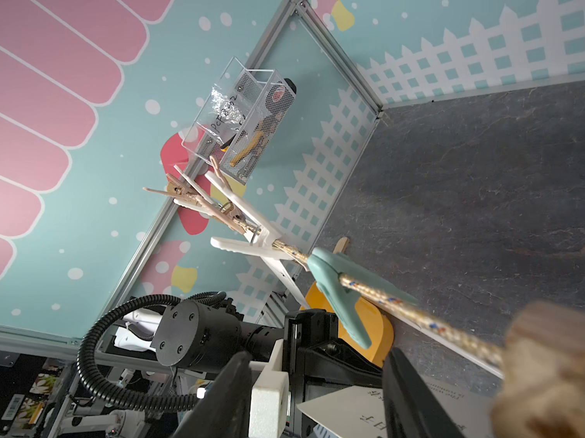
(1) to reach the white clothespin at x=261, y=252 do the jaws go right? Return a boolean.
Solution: False
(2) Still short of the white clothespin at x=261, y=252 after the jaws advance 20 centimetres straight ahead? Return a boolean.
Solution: False
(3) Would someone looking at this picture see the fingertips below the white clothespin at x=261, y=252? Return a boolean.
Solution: True
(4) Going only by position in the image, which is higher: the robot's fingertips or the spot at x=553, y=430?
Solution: The robot's fingertips
